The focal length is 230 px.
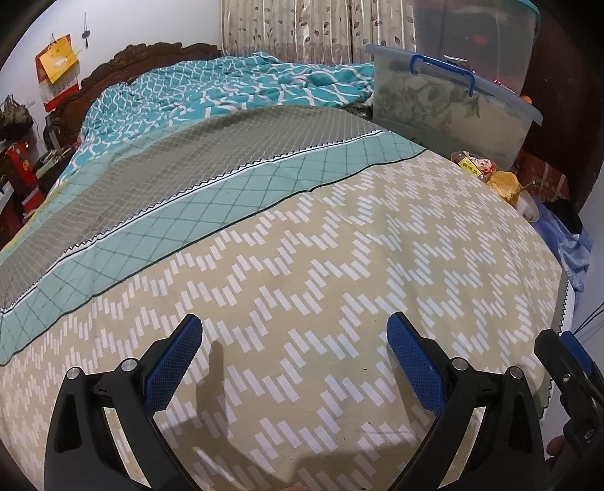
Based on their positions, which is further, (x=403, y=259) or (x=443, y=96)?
(x=443, y=96)

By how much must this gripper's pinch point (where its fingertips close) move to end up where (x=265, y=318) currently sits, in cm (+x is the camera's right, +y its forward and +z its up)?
(-1.9, 0.6, -0.4)

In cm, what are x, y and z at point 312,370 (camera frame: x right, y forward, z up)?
(0.9, 11.5, -6.3)

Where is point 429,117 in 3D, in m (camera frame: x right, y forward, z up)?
(0.310, 0.410, 0.320)

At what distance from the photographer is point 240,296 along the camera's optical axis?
0.15 m

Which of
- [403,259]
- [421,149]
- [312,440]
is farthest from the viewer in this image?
[421,149]

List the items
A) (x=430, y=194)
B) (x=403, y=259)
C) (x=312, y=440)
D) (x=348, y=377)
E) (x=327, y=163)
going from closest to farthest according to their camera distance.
(x=312, y=440) → (x=348, y=377) → (x=403, y=259) → (x=430, y=194) → (x=327, y=163)

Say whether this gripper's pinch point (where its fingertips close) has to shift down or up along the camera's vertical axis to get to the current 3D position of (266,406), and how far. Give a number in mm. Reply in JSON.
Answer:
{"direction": "down", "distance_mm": 44}

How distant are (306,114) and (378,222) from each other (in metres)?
0.35

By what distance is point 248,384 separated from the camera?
110 mm

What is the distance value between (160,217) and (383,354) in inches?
8.97

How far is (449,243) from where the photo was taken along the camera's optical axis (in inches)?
6.96

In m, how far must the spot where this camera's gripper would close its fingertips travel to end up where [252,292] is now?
0.04

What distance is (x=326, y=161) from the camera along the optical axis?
0.27 meters

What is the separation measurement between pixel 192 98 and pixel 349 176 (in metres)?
0.91

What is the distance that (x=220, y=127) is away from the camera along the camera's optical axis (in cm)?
37.3

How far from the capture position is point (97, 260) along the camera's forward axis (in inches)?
6.57

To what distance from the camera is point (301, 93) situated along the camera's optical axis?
562 millimetres

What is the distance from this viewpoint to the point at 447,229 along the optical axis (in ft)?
0.62

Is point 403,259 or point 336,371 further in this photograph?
point 403,259

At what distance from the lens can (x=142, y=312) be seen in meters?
0.14

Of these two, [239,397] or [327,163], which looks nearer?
[239,397]

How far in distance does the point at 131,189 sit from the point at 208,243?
0.19 m

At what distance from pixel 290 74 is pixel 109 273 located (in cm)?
97.8

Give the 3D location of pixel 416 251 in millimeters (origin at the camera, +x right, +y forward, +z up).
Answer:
(97, 171, 2)

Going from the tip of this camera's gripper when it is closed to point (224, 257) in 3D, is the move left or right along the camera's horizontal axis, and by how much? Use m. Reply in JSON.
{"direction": "left", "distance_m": 0.054}

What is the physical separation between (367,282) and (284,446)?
0.11 metres
